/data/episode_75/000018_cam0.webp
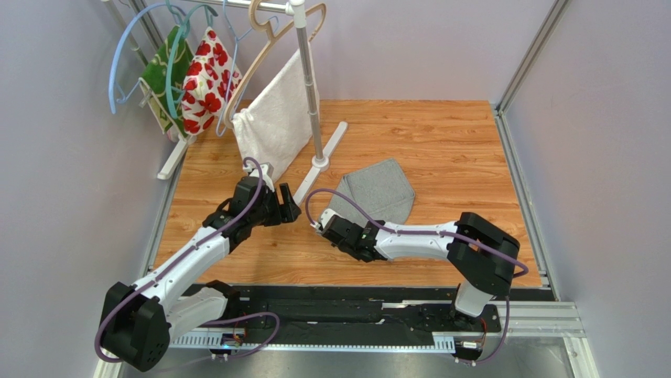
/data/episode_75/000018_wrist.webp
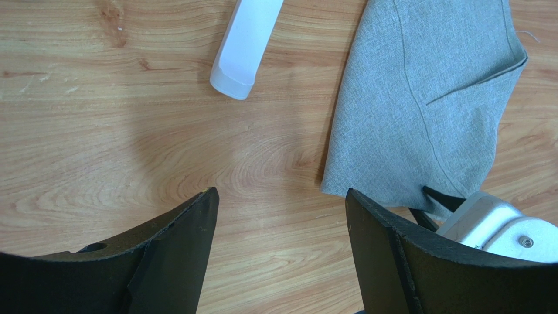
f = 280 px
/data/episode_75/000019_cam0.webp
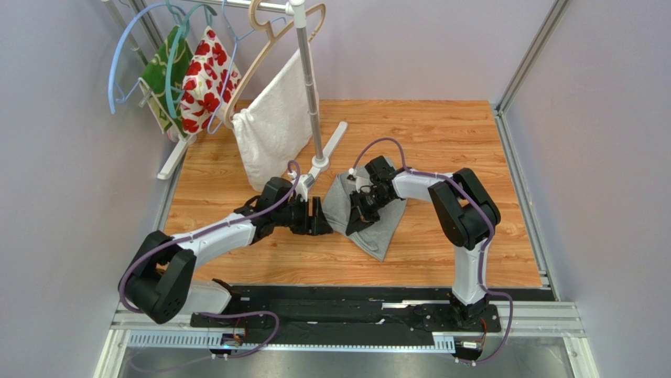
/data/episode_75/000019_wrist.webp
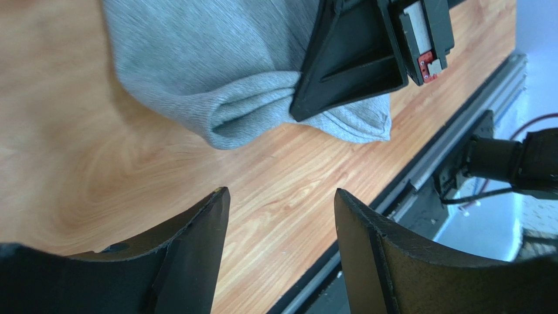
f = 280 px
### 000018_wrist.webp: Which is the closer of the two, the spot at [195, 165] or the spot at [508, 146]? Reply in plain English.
The spot at [195, 165], it seems.

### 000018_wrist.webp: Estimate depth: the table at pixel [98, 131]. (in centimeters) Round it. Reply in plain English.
19 centimetres, roughly.

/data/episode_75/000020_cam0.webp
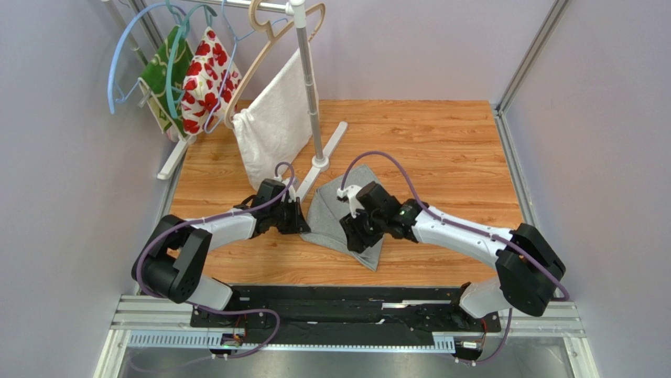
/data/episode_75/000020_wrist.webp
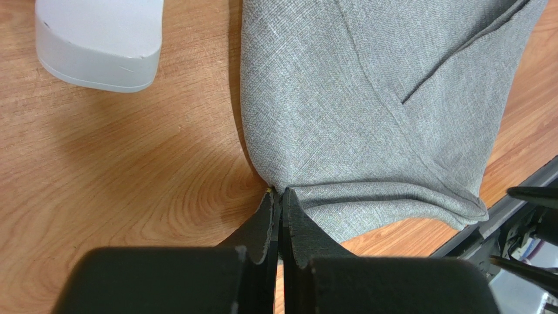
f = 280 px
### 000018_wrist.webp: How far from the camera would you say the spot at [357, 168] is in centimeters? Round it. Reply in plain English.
The camera is 28 centimetres from the spot at [357, 168].

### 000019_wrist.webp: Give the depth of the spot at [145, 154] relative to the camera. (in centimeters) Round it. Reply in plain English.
Looks like 16 centimetres.

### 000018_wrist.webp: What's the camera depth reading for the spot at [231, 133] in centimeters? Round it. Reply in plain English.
About 23 centimetres from the camera.

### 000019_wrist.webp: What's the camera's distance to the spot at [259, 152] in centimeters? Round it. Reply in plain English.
Its depth is about 21 centimetres.

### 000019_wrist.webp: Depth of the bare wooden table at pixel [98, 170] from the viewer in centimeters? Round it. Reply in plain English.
Around 15 centimetres.

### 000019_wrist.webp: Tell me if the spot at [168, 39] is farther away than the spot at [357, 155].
no

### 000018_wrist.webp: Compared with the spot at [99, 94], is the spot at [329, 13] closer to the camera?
no

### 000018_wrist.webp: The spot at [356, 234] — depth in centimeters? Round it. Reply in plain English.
It's 13 centimetres away.

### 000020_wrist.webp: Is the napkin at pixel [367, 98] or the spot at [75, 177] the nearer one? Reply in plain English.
The spot at [75, 177] sits closer.

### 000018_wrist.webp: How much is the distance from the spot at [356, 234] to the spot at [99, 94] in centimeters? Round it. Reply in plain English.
It comes to 19 centimetres.

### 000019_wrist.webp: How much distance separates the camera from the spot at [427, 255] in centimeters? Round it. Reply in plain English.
I'd estimate 7 centimetres.

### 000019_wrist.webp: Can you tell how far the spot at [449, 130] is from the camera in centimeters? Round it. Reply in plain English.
About 41 centimetres from the camera.

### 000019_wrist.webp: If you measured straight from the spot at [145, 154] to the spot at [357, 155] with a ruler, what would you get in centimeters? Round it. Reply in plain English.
I get 20 centimetres.

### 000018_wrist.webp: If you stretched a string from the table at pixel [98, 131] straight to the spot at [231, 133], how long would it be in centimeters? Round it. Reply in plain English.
I'd say 9 centimetres.

